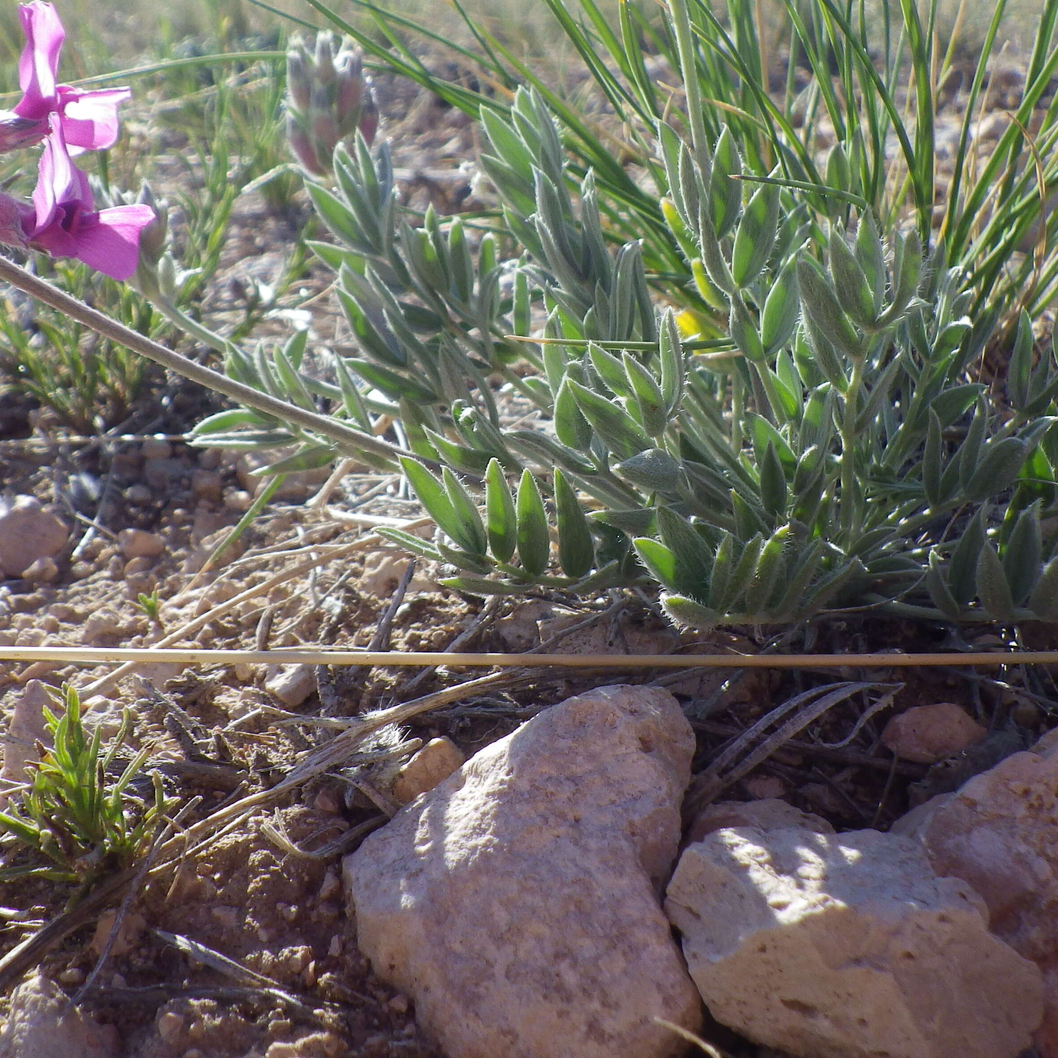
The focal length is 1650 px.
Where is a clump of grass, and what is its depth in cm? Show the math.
Location: (78, 805)
Edge pixels: (37, 877), (119, 731)
Size in pixels = √((119 - 37)² + (877 - 731)²) = 167 px
Actual size ≈ 1.7 cm
Distance from the camera = focal length × actual size / size in pixels = 1650 × 1.7 / 167 = 16.8 cm
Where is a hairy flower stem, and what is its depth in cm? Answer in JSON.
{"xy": [136, 337], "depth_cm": 16.3}
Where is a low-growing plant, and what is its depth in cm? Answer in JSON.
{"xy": [756, 407], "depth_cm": 19.2}
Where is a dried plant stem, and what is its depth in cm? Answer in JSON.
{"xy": [530, 657], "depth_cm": 18.0}
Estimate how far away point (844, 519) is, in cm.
17.6
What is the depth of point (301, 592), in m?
0.222
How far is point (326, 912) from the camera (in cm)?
16.9
